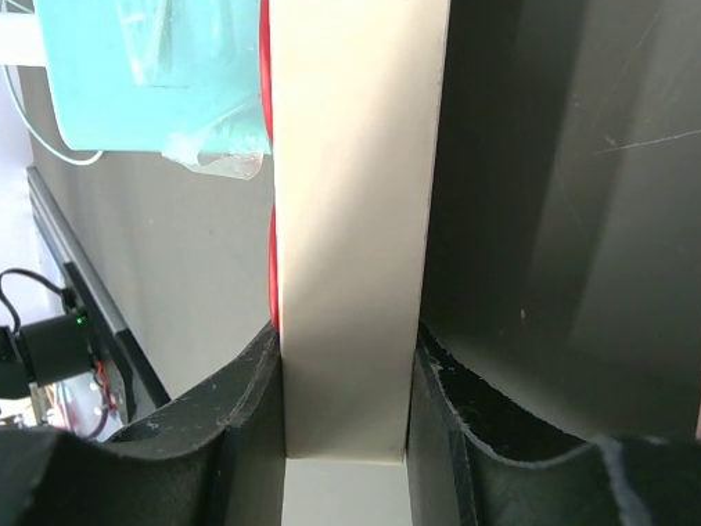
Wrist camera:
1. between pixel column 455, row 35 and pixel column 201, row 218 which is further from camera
Pixel column 201, row 218, I'd say.
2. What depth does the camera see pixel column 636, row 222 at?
9.7 centimeters, roughly.
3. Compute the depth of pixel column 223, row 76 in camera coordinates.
Maybe 10.6 centimeters.
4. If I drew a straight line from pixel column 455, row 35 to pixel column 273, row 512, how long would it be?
Approximately 10.9 centimeters.
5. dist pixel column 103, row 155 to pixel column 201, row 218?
I'd say 17.4 centimeters.
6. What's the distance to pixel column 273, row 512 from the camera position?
11.2 centimeters from the camera.
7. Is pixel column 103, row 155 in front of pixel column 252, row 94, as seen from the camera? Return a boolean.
false
